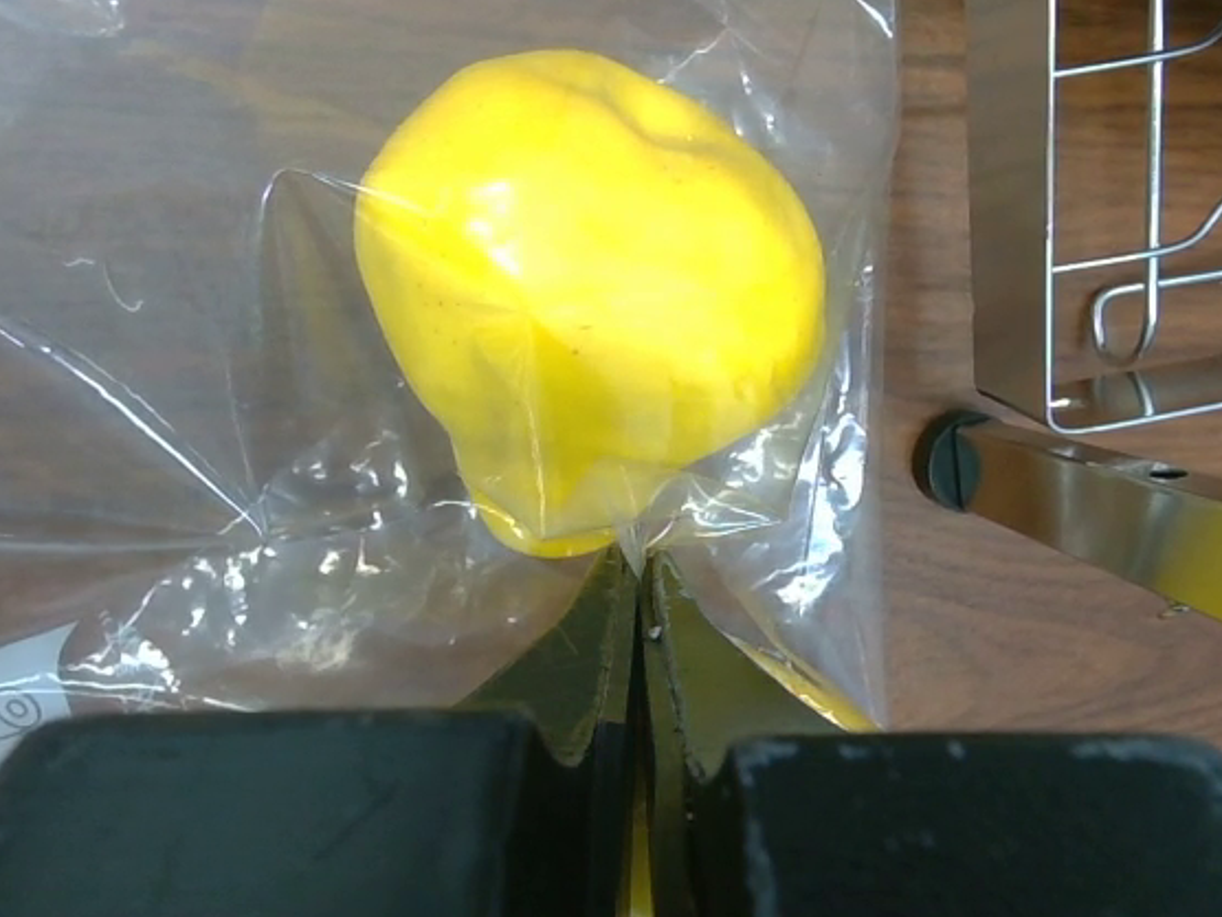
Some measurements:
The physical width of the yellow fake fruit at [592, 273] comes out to 7 cm.
